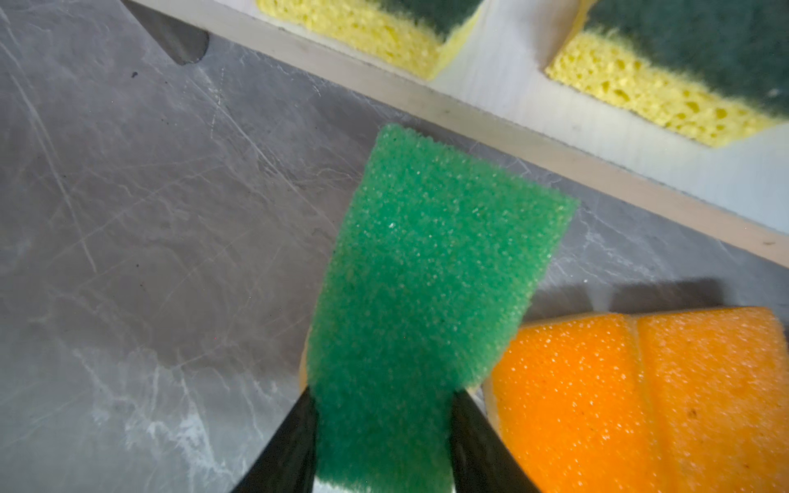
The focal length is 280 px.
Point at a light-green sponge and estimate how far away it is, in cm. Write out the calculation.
Location: (450, 233)
Endpoints: (323, 286), (497, 360)
Size in pixels = sqrt((497 - 323)**2 + (360 - 286)**2) = 189 px
Actual size ~ 5.9 cm
Depth = focal length * actual size / size in pixels = 280 * 5.9 / 189 = 8.7 cm
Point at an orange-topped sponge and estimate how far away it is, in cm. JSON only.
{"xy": [708, 394], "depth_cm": 12.6}
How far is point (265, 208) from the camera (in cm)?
15.0
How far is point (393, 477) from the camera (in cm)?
8.0
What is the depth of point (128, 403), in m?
0.135
